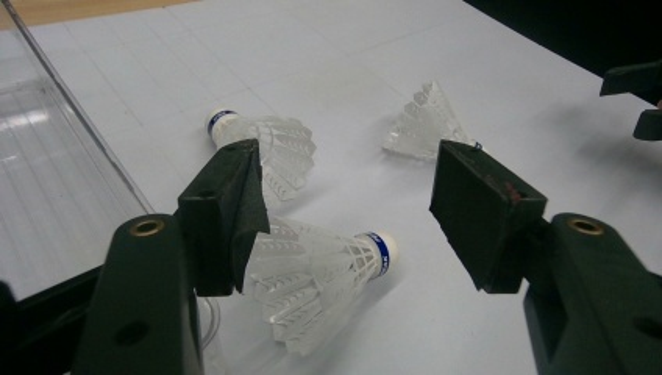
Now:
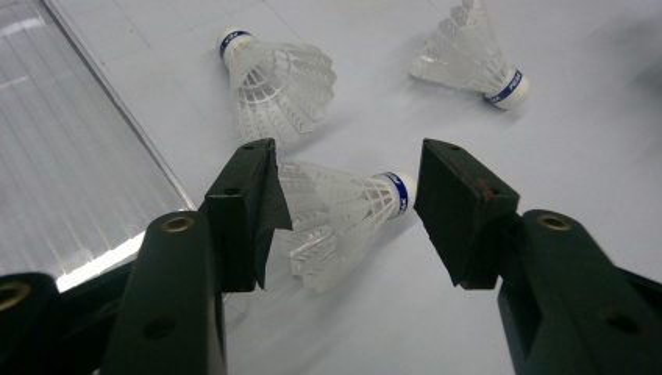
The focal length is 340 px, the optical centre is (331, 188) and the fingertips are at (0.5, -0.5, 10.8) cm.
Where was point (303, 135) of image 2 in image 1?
[285, 202]
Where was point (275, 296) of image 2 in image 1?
[258, 364]
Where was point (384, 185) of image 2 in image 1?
[365, 243]
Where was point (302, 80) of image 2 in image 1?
[284, 152]
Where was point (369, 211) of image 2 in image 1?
[351, 265]
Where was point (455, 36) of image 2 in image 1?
[419, 114]
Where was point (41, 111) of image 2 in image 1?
[27, 186]
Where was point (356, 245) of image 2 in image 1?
[340, 299]
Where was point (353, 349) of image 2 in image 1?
out of view
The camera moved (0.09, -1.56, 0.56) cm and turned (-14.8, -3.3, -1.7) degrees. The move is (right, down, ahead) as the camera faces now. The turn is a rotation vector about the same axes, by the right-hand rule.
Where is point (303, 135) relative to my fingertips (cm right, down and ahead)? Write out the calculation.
Match in image 1: (285, 202)
Lens distortion: small
Corrected for the turn = (285, 202) rotated by (14.8, 3.3, 1.7) degrees = (305, 112)
Disparity in y = 112 − 135 = -23 px
Pixels from centre = 112 − 188 = -76 px
Depth = (focal length × move down − pixels from centre × move ahead) ÷ disparity = (340 × (-1.56) − (-76) × 0.56) ÷ (-23) = (-530.4 − (-42.56)) ÷ (-23) = -487.84 ÷ (-23) = 21.2 cm
Right of the camera = (x − centre x) × depth ÷ focal length = (303 − 331) × 21.2 ÷ 340 = -1.7 cm
Down from the camera = (y − centre y) × depth ÷ focal length = (135 − 188) × 21.2 ÷ 340 = -3.3 cm
Offset = (right, down, depth) − fingertips = (-1.7, -3.3, 21.2) − (0.5, -0.5, 10.8) = (-2.2, -2.8, 10.4) cm
Is that point where the fingertips would close? no
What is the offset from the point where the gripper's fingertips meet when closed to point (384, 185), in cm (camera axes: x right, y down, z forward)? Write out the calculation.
Match in image 1: (365, 243)
Lens distortion: small
Corrected for the turn = (365, 243) rotated by (14.8, 3.3, 1.7) degrees = (384, 156)
Disparity in y = 156 − 185 = -29 px
Pixels from centre = 156 − 188 = -32 px
Depth = (focal length × move down − pixels from centre × move ahead) ÷ disparity = (340 × (-1.56) − (-32) × 0.56) ÷ (-29) = (-530.4 − (-17.92)) ÷ (-29) = -512.48 ÷ (-29) = 17.7 cm
Right of the camera = (x − centre x) × depth ÷ focal length = (384 − 331) × 17.7 ÷ 340 = 2.8 cm
Down from the camera = (y − centre y) × depth ÷ focal length = (185 − 188) × 17.7 ÷ 340 = -0.2 cm
Offset = (right, down, depth) − fingertips = (2.8, -0.2, 17.7) − (0.5, -0.5, 10.8) = (2.3, 0.3, 6.9) cm
Is that point where the fingertips would close? no
